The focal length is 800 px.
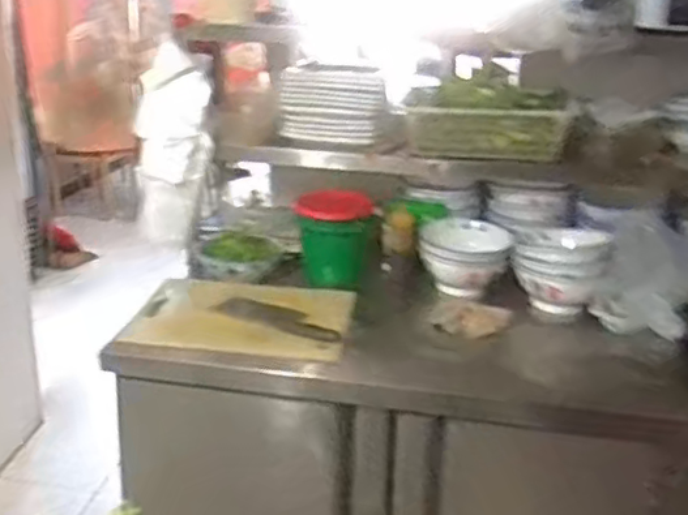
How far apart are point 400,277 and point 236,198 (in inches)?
21.92

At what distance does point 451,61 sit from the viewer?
6.341 ft

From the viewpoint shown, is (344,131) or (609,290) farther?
(344,131)

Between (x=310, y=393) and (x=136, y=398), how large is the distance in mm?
750

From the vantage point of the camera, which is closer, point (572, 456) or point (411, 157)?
point (572, 456)

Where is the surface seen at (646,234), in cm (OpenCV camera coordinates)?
(65.6, -5.3, 177.2)

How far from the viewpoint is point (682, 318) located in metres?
1.648

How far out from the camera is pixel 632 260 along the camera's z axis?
1747 millimetres

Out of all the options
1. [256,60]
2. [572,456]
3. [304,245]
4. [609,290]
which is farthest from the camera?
[256,60]

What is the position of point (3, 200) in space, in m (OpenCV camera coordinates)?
(-1.001, -0.168, 2.283)

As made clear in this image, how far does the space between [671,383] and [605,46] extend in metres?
0.736

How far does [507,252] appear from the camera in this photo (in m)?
1.782

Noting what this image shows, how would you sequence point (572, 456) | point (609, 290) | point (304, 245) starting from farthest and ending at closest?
point (304, 245) > point (609, 290) > point (572, 456)

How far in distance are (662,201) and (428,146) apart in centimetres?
56.8

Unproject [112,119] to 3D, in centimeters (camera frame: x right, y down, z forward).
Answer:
(-69.1, -41.3, 232.8)

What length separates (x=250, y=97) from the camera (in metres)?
1.962

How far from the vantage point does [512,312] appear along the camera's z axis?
1.773 metres

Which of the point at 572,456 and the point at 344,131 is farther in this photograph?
the point at 344,131

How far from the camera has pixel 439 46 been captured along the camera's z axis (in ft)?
6.274

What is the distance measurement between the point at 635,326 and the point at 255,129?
97.8cm

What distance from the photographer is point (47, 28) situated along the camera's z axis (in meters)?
2.261

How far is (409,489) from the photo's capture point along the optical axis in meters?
1.541

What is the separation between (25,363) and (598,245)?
172.5cm
